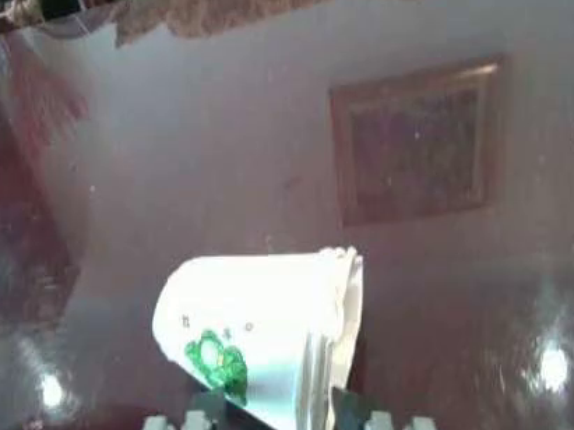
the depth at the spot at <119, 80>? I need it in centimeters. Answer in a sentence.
The camera is separated from the spot at <119, 80> by 57.9 centimeters.
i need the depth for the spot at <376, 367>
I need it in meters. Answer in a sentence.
From where the picture was taken, the spot at <376, 367> is about 0.247 meters away.
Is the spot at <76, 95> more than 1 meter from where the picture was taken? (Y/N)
N
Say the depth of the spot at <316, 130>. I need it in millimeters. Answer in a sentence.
Looking through the camera, the spot at <316, 130> is about 410 millimeters away.
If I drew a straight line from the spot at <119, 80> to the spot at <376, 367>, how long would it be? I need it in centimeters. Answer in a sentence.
The spot at <119, 80> and the spot at <376, 367> are 46.6 centimeters apart.
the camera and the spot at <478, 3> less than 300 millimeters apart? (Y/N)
N
